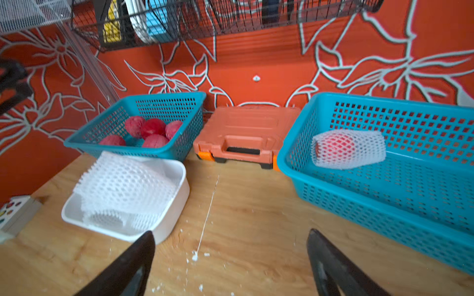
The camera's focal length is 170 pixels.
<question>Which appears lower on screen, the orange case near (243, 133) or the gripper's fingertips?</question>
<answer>In the photo, the gripper's fingertips appear lower than the orange case near (243, 133).</answer>
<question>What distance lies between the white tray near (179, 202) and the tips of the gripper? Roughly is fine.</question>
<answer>11 inches.</answer>
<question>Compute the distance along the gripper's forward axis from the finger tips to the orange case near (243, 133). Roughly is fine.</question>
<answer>13 inches.</answer>
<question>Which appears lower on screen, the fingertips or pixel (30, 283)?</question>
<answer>In the picture, pixel (30, 283) appears lower than the fingertips.</answer>
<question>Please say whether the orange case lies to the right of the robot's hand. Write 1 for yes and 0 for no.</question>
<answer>1</answer>
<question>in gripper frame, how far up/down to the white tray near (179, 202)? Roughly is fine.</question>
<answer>Shift 6 inches down.</answer>
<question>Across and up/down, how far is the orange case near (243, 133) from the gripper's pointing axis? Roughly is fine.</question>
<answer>Right: 1 inch, down: 3 inches.</answer>
